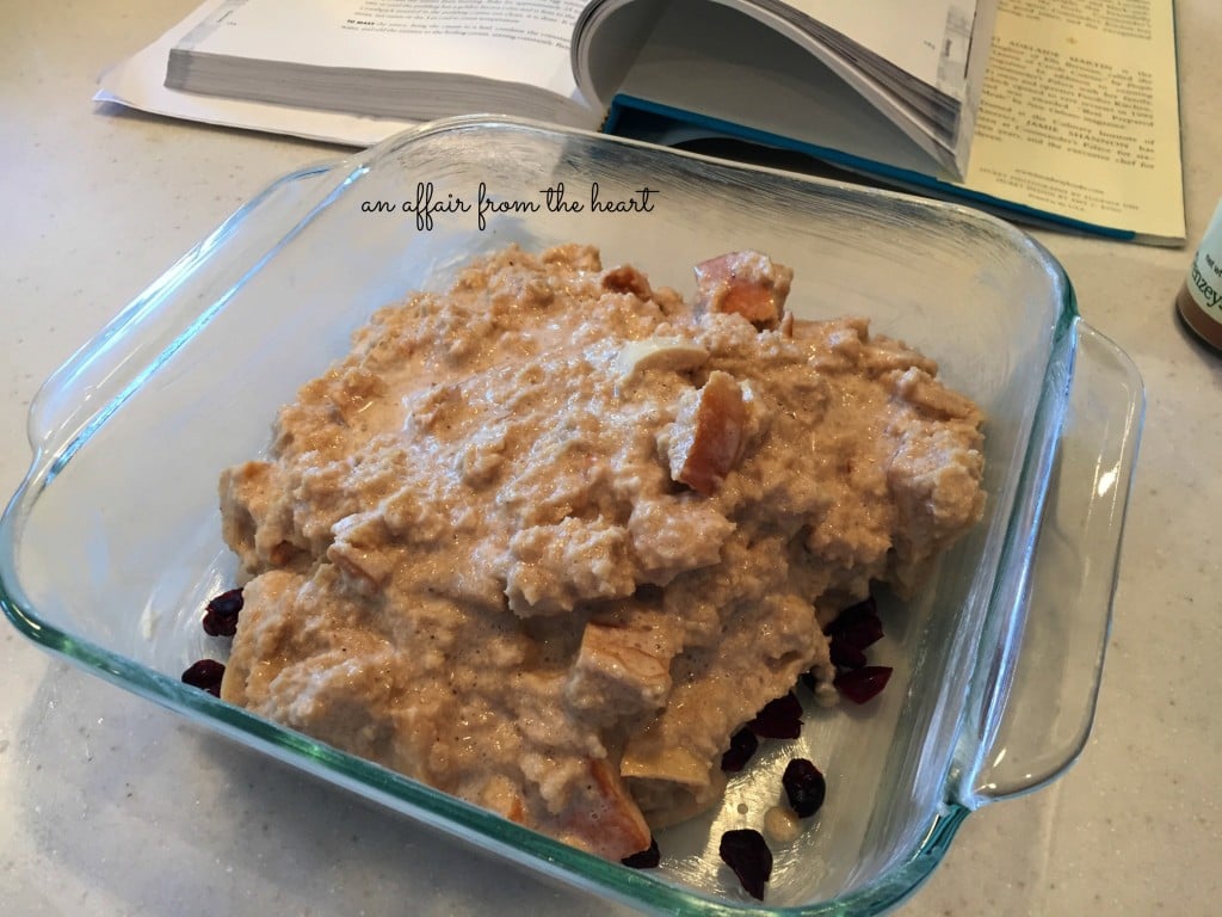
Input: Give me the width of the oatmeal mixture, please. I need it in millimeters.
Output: Roughly 205 mm
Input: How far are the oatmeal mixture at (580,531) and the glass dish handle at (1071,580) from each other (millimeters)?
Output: Roughly 121 mm
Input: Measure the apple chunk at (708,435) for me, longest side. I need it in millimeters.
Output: Roughly 31 mm
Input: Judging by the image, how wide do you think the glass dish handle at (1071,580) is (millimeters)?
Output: Roughly 20 mm
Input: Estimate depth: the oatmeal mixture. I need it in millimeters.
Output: Roughly 328 mm
